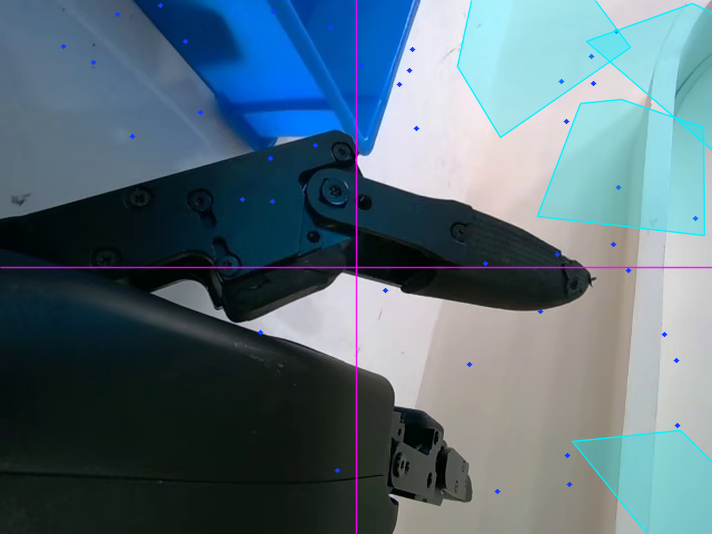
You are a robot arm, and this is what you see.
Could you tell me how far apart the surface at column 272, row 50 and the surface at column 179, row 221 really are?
12.6 centimeters.
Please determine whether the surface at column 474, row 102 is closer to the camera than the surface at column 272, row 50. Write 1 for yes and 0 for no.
0
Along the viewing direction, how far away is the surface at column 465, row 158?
56.4 centimeters.
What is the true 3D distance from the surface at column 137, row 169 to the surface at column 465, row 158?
44.8 centimeters.
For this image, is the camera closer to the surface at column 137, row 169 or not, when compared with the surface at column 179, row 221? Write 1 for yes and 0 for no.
0
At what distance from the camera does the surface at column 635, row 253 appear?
55.3 centimeters.
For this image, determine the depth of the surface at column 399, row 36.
20.9 centimeters.
